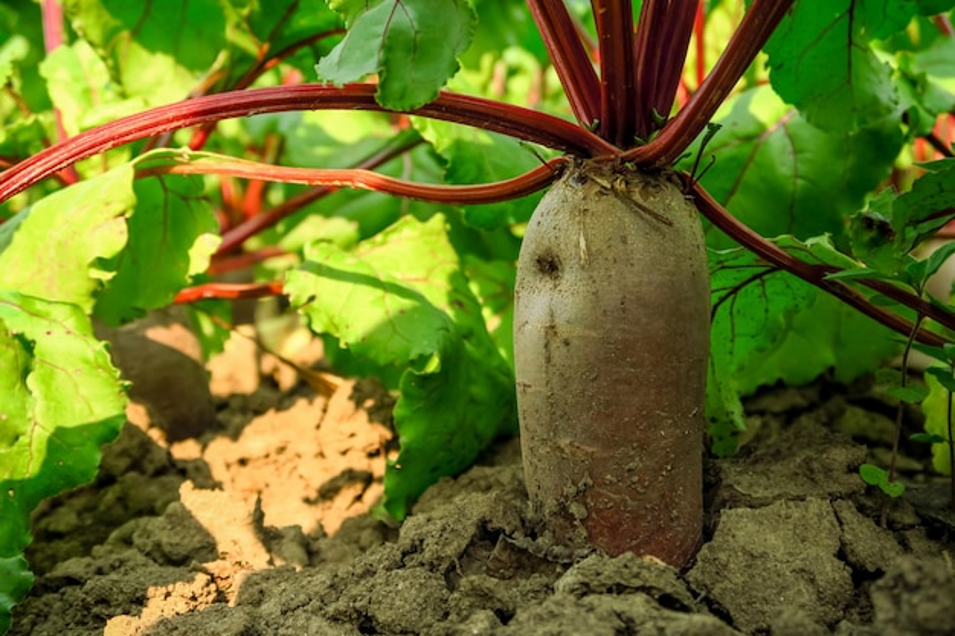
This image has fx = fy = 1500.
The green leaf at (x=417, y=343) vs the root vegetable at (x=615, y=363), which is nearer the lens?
The root vegetable
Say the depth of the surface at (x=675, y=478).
0.441 m
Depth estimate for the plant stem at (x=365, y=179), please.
0.481 m
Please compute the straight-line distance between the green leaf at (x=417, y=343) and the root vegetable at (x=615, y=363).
0.113 m
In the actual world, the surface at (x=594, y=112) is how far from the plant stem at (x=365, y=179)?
0.080 m
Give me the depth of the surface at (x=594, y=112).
0.448 m
